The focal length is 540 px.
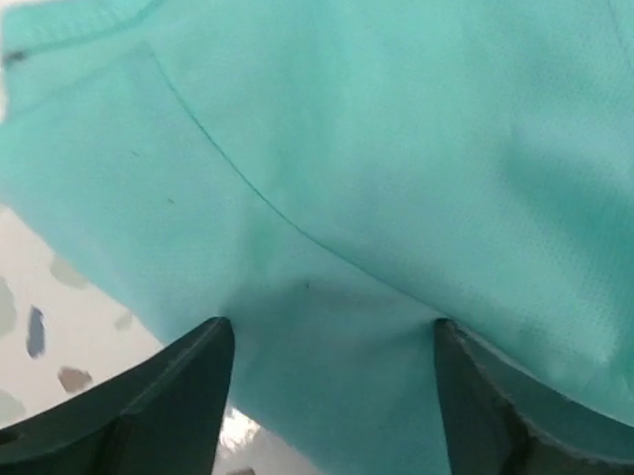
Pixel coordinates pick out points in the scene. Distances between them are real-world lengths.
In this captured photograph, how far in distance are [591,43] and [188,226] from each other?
0.124m

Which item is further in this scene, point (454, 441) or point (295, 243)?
point (295, 243)

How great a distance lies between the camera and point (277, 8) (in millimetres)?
158

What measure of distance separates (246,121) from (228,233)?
0.108 feet

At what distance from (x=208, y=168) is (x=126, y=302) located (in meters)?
0.049

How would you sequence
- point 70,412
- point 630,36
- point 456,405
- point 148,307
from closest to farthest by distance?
point 70,412
point 456,405
point 630,36
point 148,307

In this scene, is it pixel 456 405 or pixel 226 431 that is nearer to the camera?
pixel 456 405

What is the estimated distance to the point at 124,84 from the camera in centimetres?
16.4

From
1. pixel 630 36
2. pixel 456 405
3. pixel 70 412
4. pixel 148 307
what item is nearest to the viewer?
pixel 70 412

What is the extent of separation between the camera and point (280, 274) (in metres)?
0.157

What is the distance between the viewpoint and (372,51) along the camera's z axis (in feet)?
0.503

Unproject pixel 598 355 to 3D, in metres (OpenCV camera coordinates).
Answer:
(0.077, 0.032, 0.139)

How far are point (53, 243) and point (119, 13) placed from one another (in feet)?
0.241

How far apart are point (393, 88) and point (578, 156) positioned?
54 millimetres

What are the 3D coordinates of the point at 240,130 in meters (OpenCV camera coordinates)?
(-0.022, -0.031, 0.160)

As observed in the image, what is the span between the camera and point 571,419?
7.7 centimetres

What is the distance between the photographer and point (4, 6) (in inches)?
6.98

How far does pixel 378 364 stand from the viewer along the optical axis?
0.156 meters

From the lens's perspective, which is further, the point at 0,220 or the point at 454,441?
the point at 0,220

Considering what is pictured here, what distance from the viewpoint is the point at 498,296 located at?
144mm

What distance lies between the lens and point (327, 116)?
0.507 feet

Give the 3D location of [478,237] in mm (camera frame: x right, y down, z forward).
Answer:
(45, 0, 146)
